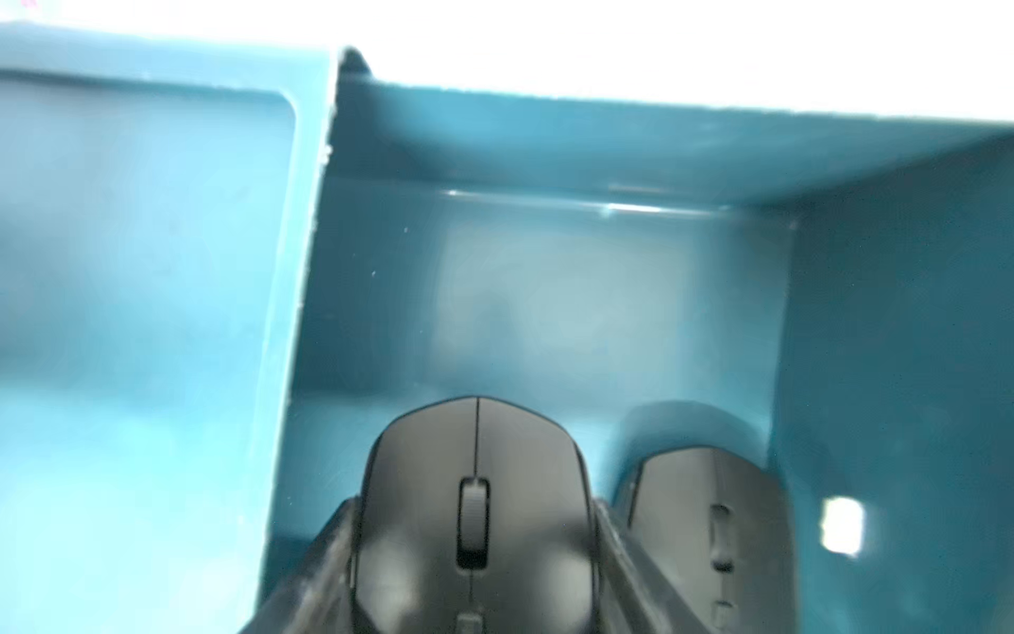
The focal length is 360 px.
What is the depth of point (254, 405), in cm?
7.9
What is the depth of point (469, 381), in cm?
15.0
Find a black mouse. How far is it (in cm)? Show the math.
Position in the image: (466, 522)
Edge pixels: (360, 515), (592, 515)
Size in pixels = 592 − 360 = 232 px
Real size ≈ 4.8 cm
Distance from the camera = focal length × real size / size in pixels = 360 × 4.8 / 232 = 7.4 cm
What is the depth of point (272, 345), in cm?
7.8
